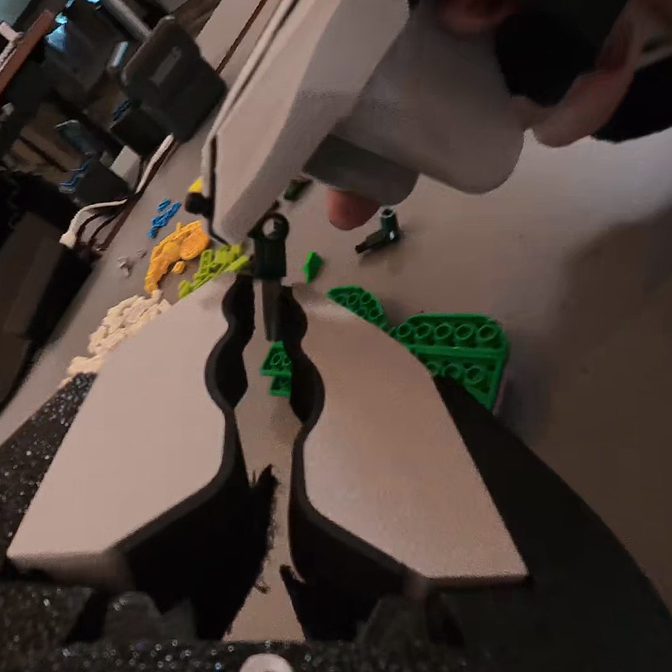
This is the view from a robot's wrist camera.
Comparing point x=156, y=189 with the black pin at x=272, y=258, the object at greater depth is point x=156, y=189.
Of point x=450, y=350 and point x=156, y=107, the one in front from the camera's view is point x=450, y=350.
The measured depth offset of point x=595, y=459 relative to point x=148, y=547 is ten centimetres.
